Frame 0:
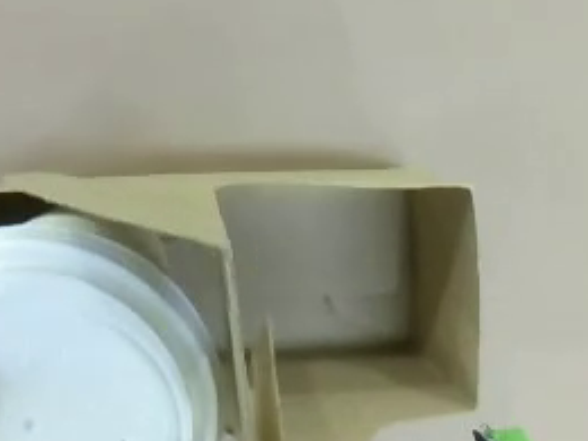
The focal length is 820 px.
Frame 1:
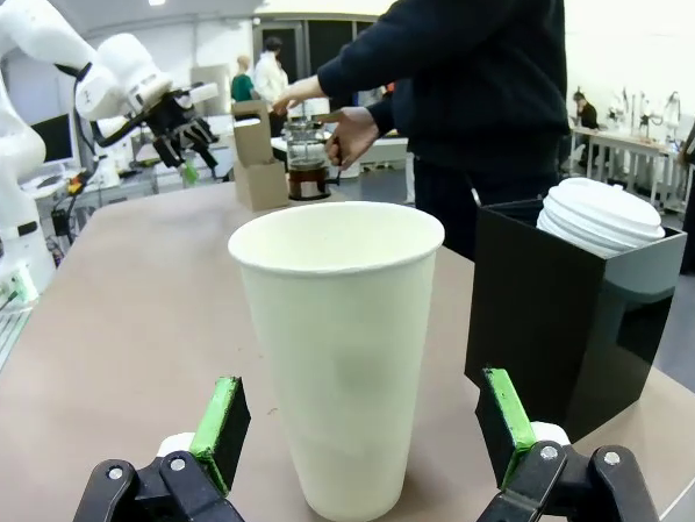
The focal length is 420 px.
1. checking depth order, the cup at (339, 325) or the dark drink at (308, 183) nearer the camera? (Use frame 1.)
cup
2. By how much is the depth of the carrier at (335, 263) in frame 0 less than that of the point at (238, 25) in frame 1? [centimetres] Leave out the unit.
550.3
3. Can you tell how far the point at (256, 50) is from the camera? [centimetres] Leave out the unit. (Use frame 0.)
36.1
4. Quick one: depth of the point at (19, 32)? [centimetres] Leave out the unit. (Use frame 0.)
34.5
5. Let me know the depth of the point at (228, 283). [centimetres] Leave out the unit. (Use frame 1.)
52.9
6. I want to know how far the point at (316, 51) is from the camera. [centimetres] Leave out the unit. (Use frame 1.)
650.6
